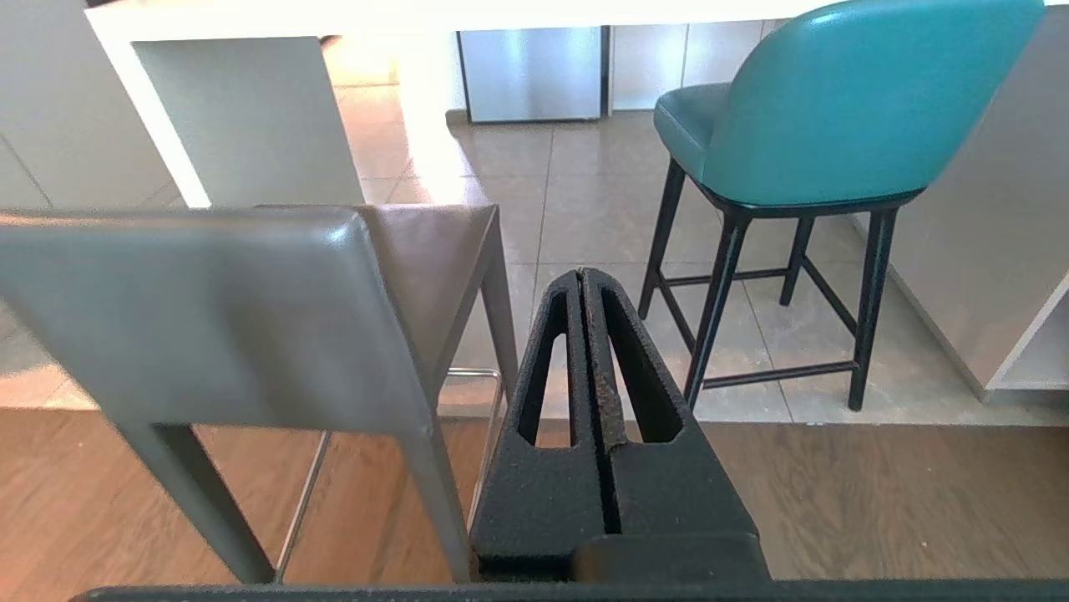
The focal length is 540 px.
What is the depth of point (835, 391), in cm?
124.6
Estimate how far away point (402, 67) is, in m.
3.38
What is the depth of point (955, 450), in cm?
110.7
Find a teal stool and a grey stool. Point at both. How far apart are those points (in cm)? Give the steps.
Teal stool: pixel (835, 108), depth ≈ 70.8 cm
Grey stool: pixel (193, 310), depth ≈ 46.8 cm
Gap in the image plane ≈ 74.9 cm
Depth gap = 70.8 - 46.8 = 24.0 cm
Straight-line distance = √(gap in the image plane² + depth gap²) = √(74.9² + 24.0²) = 78.7 cm
